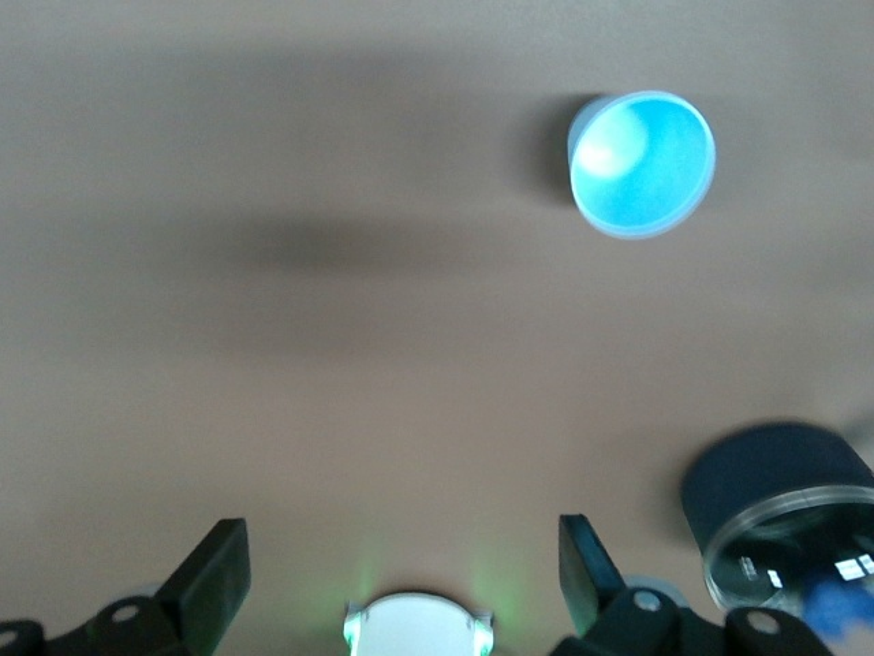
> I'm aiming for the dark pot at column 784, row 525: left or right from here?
right
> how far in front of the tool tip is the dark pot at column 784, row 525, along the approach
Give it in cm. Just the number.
24.2
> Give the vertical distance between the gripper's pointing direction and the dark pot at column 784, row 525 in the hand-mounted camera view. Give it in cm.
down: 12.7
